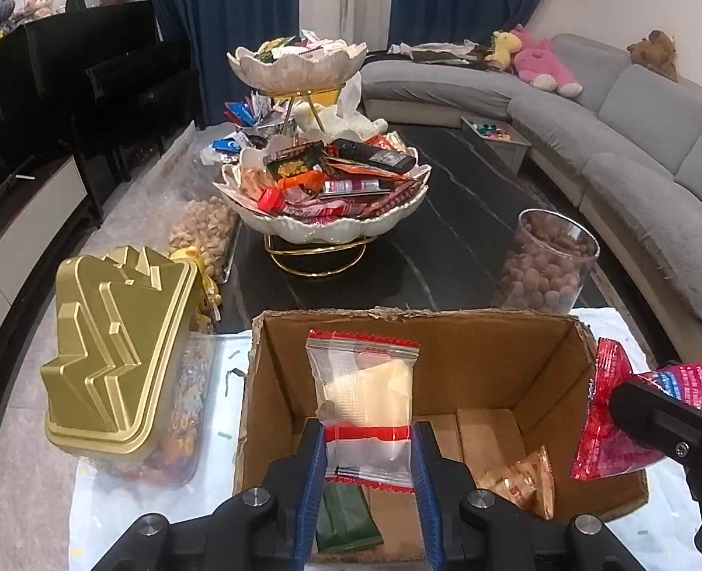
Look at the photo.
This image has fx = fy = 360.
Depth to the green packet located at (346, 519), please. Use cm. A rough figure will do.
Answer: About 24 cm
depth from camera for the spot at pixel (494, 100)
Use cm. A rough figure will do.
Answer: About 157 cm
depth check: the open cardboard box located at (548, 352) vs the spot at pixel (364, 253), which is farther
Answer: The spot at pixel (364, 253)
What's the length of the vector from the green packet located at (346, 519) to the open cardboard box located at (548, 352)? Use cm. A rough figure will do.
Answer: About 21 cm
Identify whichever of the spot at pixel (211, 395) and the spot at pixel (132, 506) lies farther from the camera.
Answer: The spot at pixel (211, 395)
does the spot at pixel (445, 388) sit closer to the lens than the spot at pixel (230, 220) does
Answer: Yes
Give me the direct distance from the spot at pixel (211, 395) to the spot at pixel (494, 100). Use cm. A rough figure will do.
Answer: About 185 cm
